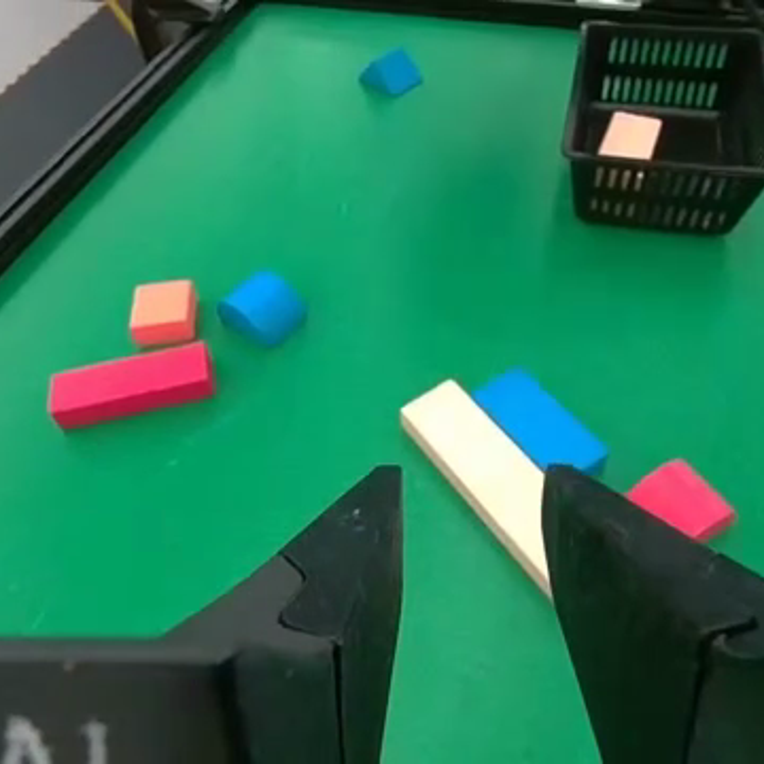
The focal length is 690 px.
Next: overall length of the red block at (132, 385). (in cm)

7.8 centimetres end to end.

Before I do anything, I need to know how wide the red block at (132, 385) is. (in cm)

About 2.6 centimetres.

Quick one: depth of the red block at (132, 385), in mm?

Somewhere near 328 millimetres.

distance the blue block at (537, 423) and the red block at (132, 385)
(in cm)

19.1 centimetres or so.

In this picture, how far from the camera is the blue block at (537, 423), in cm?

Roughly 30.1 centimetres.

